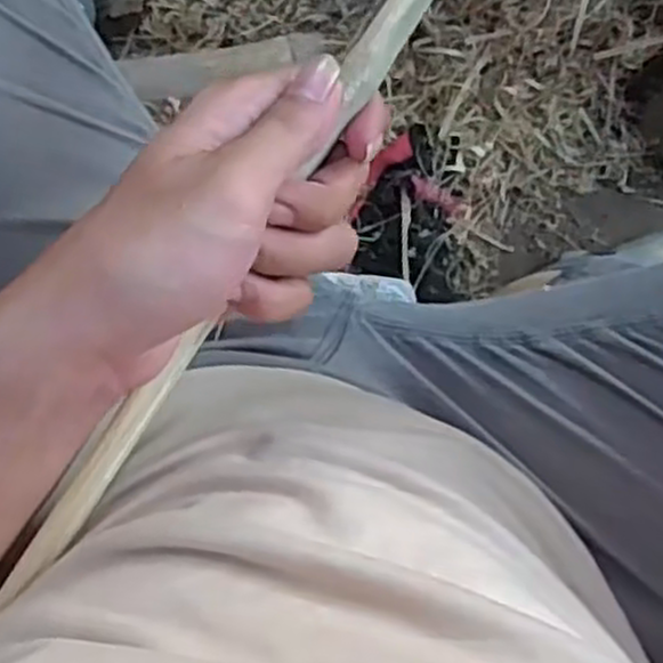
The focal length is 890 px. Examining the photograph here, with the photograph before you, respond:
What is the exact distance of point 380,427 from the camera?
0.361m

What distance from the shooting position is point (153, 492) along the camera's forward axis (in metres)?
0.320

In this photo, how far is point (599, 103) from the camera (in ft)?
2.322

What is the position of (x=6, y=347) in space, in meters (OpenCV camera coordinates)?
(-0.095, 0.003, 0.260)

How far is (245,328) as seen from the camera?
428 millimetres

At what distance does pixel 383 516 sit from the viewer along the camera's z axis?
30.6cm

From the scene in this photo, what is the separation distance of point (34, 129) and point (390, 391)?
0.201 meters

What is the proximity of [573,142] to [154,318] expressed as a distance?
0.539 meters

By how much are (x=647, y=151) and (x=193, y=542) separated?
557mm

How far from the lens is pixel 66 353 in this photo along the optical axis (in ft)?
0.870

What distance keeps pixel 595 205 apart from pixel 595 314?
33.7 centimetres

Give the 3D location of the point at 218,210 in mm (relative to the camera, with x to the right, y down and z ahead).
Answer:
(-33, -36, 254)

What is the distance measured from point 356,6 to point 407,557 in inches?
20.15

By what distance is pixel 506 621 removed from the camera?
27.4 cm

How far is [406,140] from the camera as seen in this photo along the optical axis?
66.8 centimetres

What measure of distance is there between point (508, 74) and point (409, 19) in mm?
409

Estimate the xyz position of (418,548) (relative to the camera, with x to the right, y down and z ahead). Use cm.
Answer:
(2.8, 6.7, 30.0)

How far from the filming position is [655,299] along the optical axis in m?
0.406
